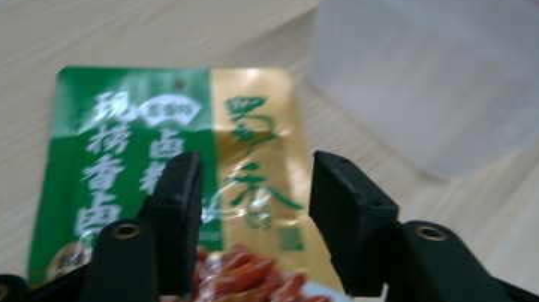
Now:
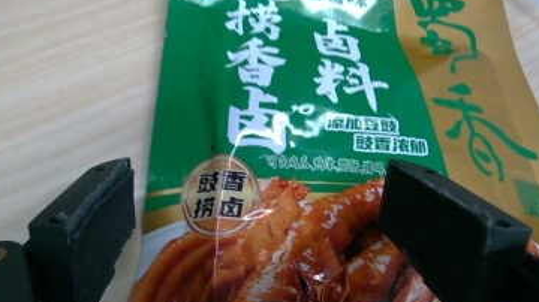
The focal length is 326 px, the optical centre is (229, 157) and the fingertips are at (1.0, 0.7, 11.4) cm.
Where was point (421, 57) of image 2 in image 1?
[227, 146]
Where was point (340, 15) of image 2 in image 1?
[172, 124]
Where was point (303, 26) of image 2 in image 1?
[144, 137]
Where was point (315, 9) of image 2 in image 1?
[154, 123]
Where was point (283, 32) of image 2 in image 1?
[129, 144]
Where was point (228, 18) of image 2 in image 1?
[89, 142]
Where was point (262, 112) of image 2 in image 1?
[101, 209]
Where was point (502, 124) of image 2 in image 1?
[279, 187]
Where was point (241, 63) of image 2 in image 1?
[91, 176]
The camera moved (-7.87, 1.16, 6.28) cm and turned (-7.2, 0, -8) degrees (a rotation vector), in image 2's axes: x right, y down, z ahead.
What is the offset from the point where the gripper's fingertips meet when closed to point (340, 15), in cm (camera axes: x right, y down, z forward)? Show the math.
In image 1: (172, 124)
Lens distortion: small
Corrected for the turn = (172, 124) rotated by (7.2, 0, 8) degrees = (179, 74)
Shift in x = 179 - 340 = -161 px
Pixels from centre = 179 - 229 = -50 px
Depth = (focal length · move right - pixels from centre · move ahead) / shift = (326 · (-7.87) - (-50) · 6.28) / (-161) = (-2565.62 - (-314)) / (-161) = -2251.62 / (-161) = 14.0 cm
Right of the camera = (x - centre x) · depth / focal length = (340 - 229) · 14.0 / 326 = 4.8 cm
Down from the camera = (y - centre y) · depth / focal length = (15 - 157) · 14.0 / 326 = -6.1 cm
Offset = (right, down, depth) - fingertips = (4.8, -6.1, 14.0) - (1.0, 0.7, 11.4) = (3.8, -6.8, 2.6) cm
Would the fingertips close on that exact spot? no
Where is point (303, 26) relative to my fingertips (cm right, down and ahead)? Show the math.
In image 1: (144, 137)
Lens distortion: small
Corrected for the turn = (144, 137) rotated by (7.2, 0, 8) degrees = (149, 84)
Shift in x = 149 - 303 = -154 px
Pixels from centre = 149 - 229 = -80 px
Depth = (focal length · move right - pixels from centre · move ahead) / shift = (326 · (-7.87) - (-80) · 6.28) / (-154) = (-2565.62 - (-502.4)) / (-154) = -2063.22 / (-154) = 13.4 cm
Right of the camera = (x - centre x) · depth / focal length = (303 - 229) · 13.4 / 326 = 3.0 cm
Down from the camera = (y - centre y) · depth / focal length = (26 - 157) · 13.4 / 326 = -5.4 cm
Offset = (right, down, depth) - fingertips = (3.0, -5.4, 13.4) - (1.0, 0.7, 11.4) = (2.0, -6.1, 2.0) cm
Would the fingertips close on that exact spot? no
